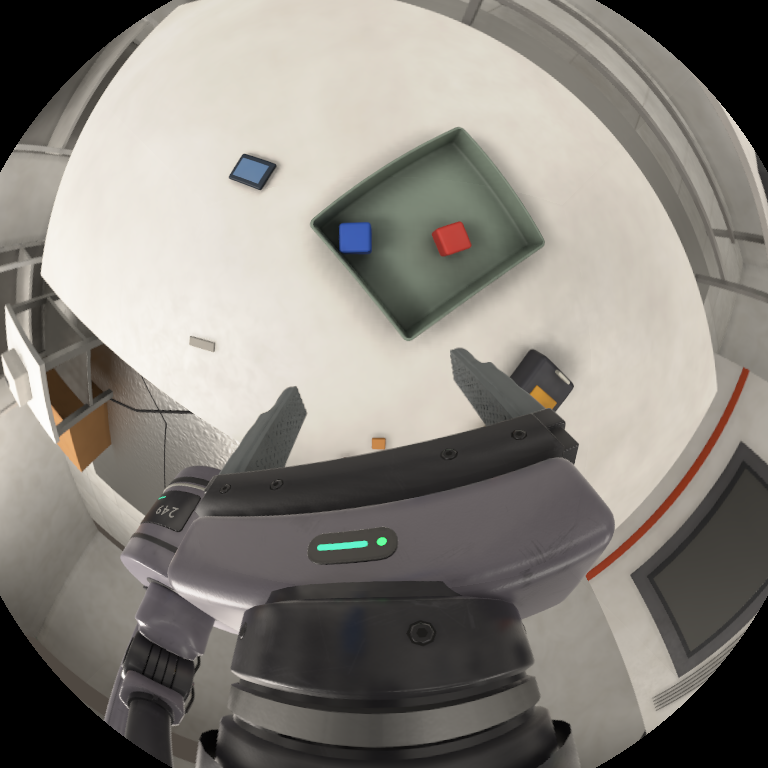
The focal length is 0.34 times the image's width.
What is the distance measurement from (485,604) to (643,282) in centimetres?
58.1

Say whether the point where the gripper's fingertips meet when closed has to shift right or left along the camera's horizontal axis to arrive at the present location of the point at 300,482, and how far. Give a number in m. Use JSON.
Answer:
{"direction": "left", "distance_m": 0.018}

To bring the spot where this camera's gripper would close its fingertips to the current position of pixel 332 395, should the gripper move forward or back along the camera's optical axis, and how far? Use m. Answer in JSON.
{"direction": "forward", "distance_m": 0.189}

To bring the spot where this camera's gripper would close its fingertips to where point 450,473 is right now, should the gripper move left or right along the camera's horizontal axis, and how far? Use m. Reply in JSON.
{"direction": "right", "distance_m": 0.022}

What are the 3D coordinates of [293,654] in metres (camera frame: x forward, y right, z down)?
(0.021, -0.012, 0.037)

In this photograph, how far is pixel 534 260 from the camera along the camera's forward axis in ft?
0.98

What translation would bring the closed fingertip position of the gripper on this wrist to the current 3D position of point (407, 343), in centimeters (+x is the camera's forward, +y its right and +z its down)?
(16.0, 3.7, -5.3)

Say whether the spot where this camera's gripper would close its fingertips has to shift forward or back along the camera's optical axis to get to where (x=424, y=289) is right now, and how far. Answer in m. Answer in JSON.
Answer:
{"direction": "forward", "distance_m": 0.127}

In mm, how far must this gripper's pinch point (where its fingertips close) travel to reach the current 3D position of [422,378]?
190

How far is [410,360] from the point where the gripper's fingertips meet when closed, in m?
0.18

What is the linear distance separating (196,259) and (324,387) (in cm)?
27.7

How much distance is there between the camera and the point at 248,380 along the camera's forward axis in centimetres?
36.4

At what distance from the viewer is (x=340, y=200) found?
0.23 metres

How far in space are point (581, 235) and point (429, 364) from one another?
31.9 cm

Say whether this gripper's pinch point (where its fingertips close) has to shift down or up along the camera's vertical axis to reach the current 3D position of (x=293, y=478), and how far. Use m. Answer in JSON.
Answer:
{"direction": "down", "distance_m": 0.029}

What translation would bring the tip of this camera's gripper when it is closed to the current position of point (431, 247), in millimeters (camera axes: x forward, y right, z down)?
(106, 65, -167)

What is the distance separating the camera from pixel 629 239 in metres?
0.27

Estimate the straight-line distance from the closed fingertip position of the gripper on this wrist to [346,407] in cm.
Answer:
20.6

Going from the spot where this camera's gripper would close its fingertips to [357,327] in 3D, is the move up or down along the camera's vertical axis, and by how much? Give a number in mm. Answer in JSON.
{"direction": "up", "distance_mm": 73}

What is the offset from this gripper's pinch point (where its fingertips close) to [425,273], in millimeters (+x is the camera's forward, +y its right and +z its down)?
(119, 58, -136)
